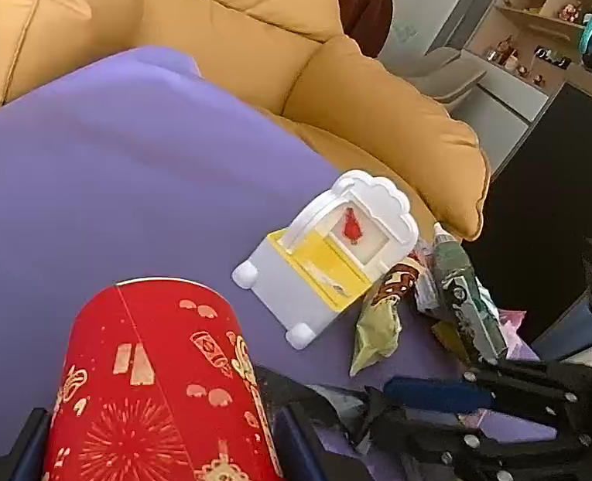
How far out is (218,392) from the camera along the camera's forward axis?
0.316 ft

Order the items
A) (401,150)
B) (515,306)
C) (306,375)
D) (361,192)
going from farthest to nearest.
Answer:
1. (515,306)
2. (401,150)
3. (361,192)
4. (306,375)

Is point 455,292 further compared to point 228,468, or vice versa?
point 455,292

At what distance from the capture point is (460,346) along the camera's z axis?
0.340 metres

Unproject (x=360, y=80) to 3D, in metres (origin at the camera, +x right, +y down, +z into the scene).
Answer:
(0.122, -0.274, 0.790)

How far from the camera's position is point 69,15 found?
0.358 m

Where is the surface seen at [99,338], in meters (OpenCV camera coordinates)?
(-0.046, 0.023, 0.103)

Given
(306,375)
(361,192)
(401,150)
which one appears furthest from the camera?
(401,150)

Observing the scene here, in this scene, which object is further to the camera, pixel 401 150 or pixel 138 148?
pixel 401 150

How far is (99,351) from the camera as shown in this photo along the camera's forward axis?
0.324 feet

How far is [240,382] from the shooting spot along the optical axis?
0.343 feet

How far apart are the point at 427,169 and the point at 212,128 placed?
0.414 m

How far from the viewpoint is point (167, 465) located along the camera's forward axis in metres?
0.077

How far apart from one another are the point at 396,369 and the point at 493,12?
3855mm

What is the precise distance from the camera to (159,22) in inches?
28.75

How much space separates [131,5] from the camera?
47.6cm

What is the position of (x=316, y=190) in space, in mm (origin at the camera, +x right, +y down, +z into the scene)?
(18, -42, 402)

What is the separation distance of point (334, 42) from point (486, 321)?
2.395 feet

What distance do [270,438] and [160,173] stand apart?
0.211 m

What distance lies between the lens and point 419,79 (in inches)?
118.03

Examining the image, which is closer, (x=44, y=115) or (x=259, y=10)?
(x=44, y=115)

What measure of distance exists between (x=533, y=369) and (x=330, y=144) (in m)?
0.559

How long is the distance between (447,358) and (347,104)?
21.48 inches
